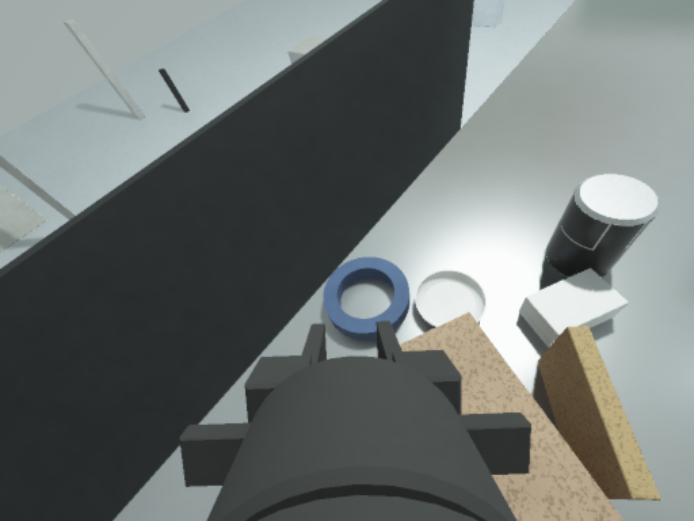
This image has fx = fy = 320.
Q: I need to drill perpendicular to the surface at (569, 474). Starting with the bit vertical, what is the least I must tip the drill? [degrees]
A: 0 degrees.
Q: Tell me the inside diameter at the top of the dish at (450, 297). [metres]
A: 0.082 m.
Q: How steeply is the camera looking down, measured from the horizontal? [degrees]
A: 53 degrees.
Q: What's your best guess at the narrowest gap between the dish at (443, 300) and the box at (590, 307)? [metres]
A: 0.038 m.
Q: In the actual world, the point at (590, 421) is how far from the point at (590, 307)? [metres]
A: 0.134 m.
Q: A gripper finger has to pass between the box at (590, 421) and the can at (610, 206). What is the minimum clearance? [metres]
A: 0.113 m.
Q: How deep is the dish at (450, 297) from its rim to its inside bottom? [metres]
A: 0.014 m.
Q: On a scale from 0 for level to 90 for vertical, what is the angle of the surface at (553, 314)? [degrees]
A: 1 degree.
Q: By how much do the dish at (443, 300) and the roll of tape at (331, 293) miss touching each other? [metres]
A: 0.007 m.
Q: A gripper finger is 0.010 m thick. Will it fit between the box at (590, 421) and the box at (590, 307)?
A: Yep.
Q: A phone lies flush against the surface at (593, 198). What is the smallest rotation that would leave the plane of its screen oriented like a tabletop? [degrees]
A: 1 degree.
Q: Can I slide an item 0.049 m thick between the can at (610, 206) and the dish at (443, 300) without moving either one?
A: Yep.
